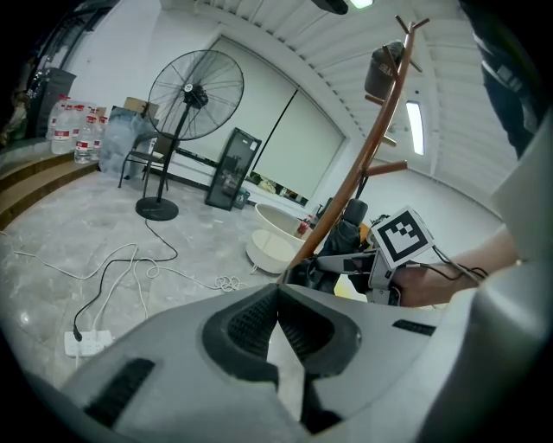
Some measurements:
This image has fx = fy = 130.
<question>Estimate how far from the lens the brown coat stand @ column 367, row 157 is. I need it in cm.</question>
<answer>I'd estimate 22.7 centimetres.</answer>
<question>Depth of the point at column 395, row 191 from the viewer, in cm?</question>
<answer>The depth is 257.6 centimetres.</answer>
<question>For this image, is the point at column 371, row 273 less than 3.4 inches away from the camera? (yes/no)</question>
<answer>No</answer>
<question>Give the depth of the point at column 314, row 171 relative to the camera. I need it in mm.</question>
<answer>Looks like 3096 millimetres.</answer>
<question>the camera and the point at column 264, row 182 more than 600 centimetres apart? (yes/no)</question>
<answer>No</answer>
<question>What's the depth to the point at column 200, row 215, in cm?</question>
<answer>It's roughly 133.9 centimetres from the lens.</answer>
